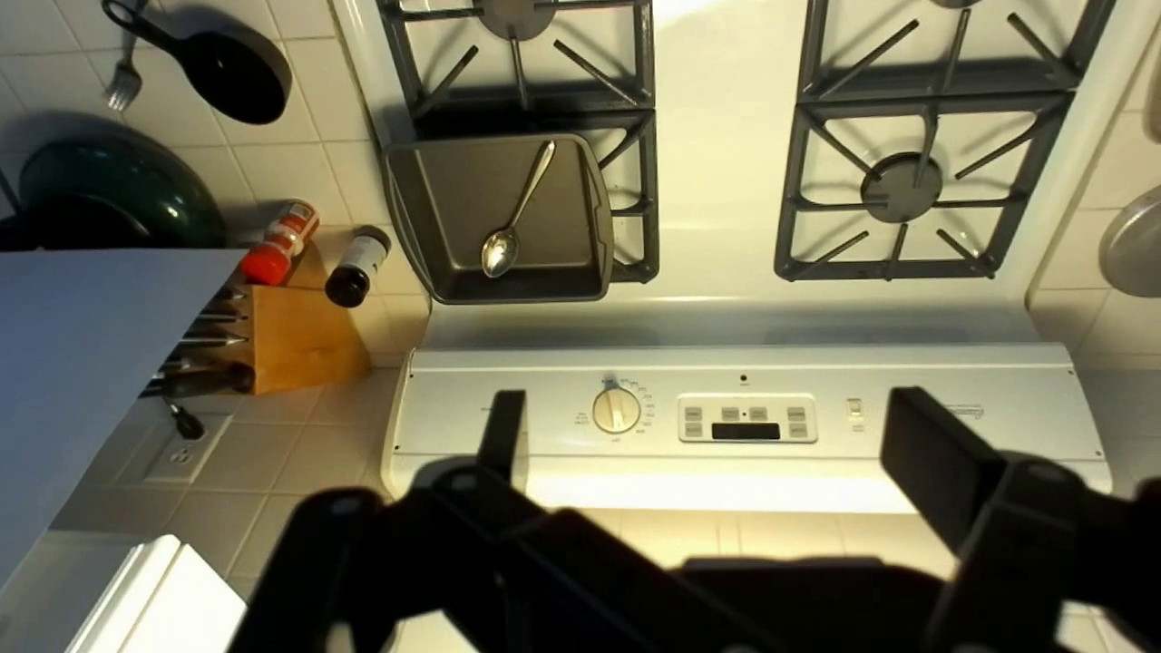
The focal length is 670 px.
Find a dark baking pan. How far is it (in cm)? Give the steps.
Pixel: (457, 180)
Opposite edges: (395, 222), (611, 216)
Apparent span = √((611 − 395)² + (222 − 216)²) = 216 px
Real span ≈ 24.0 cm
Depth = focal length × real span ÷ apparent span = 670 × 24.0 ÷ 216 = 74.4 cm
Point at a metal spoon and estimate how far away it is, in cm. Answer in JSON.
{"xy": [502, 246], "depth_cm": 79.9}
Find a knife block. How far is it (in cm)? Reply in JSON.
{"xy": [304, 352], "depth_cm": 80.9}
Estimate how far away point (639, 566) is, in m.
0.09
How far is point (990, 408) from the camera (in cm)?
70.5
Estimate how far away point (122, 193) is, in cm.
72.5
